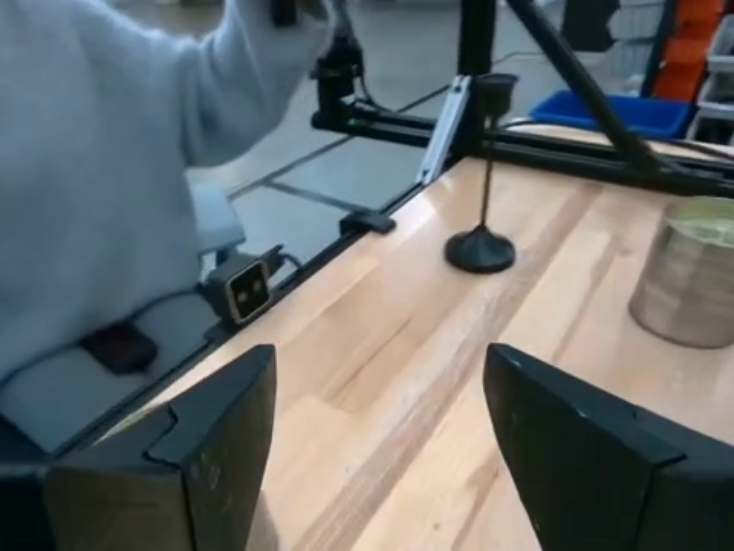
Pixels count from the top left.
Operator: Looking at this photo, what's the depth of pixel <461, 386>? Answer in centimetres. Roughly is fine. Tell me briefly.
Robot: Its depth is about 37 centimetres.
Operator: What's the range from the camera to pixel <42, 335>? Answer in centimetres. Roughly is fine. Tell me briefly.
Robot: 47 centimetres or so.
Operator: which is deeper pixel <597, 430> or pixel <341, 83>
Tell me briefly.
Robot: Probably pixel <341, 83>.
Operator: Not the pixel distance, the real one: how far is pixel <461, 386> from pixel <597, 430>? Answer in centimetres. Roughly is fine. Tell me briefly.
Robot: ~30 centimetres
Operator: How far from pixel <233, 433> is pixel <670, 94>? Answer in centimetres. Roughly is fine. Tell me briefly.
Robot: About 271 centimetres, straight-line.
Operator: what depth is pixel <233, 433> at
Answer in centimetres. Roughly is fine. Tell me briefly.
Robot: I'd estimate 7 centimetres.
